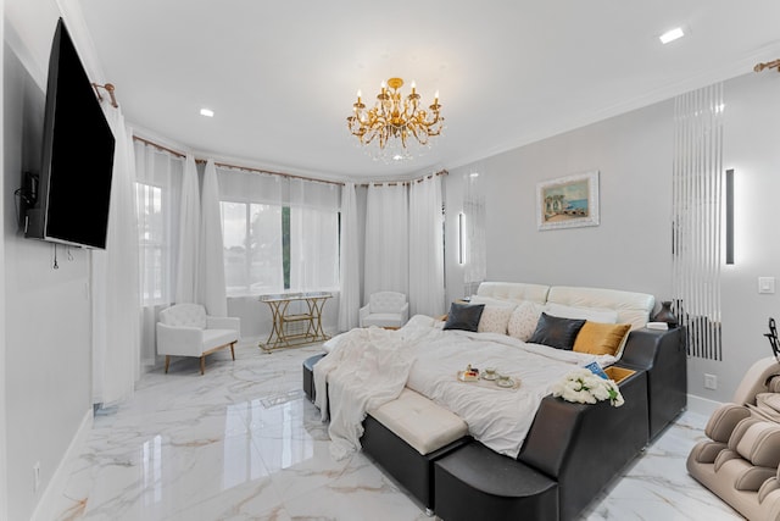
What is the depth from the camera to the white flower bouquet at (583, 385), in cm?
176.5
